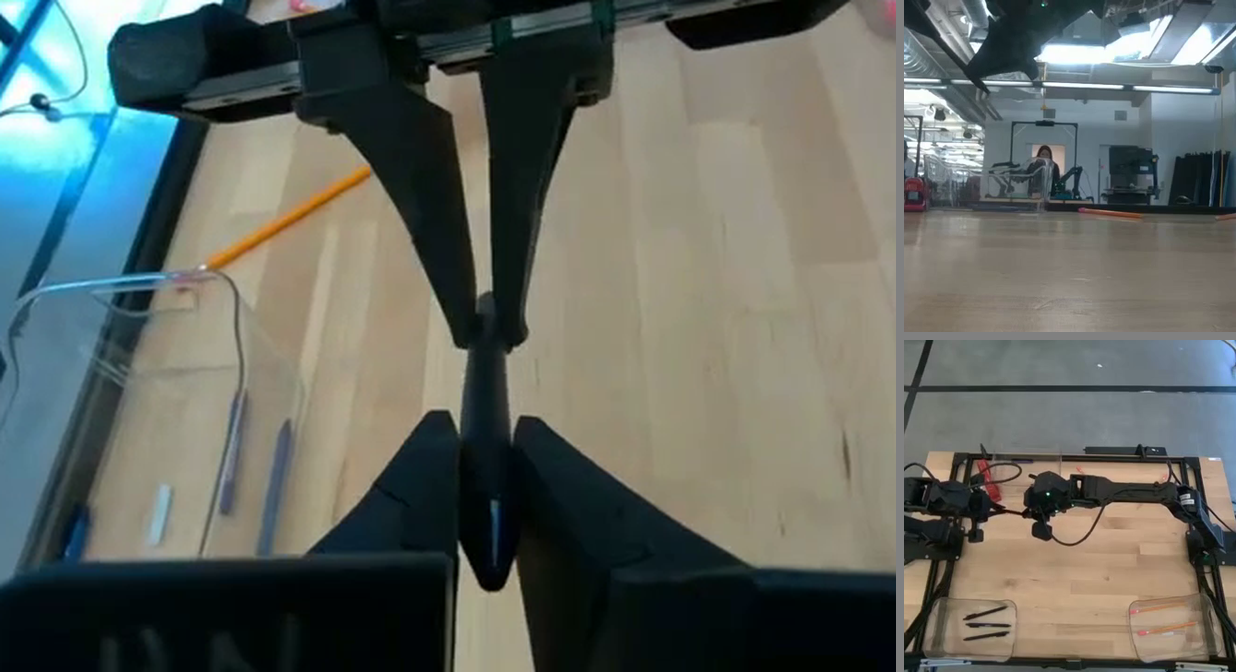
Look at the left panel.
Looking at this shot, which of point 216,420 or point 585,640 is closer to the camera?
point 585,640

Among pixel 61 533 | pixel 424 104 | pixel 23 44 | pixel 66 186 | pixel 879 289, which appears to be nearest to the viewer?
pixel 424 104

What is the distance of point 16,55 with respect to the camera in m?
2.502

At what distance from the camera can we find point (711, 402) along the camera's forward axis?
35.4 centimetres

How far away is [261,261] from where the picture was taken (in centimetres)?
48.8

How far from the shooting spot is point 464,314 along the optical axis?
6.84 inches

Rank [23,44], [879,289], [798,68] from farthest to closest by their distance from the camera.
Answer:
1. [23,44]
2. [798,68]
3. [879,289]

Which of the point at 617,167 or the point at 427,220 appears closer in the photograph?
the point at 427,220

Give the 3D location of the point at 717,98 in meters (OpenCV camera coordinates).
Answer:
(0.202, -0.178, 0.458)

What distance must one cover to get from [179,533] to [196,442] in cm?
6.3

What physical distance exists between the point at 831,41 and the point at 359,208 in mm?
378

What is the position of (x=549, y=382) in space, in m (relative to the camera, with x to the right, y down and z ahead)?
(0.063, 0.029, 0.383)

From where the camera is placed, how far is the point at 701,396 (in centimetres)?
35.6

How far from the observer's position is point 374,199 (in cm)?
49.1

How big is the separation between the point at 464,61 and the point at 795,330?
0.288 m

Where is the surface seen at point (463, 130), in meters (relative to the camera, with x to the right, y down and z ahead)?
(0.012, -0.170, 0.504)

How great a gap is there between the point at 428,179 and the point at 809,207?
1.108 feet

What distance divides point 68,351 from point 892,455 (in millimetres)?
555

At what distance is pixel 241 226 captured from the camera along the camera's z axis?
51.4 cm

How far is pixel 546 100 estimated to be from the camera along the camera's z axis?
0.147 meters

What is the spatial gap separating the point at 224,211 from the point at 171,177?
0.069m

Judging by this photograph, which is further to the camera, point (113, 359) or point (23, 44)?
point (23, 44)

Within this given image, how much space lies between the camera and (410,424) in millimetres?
391
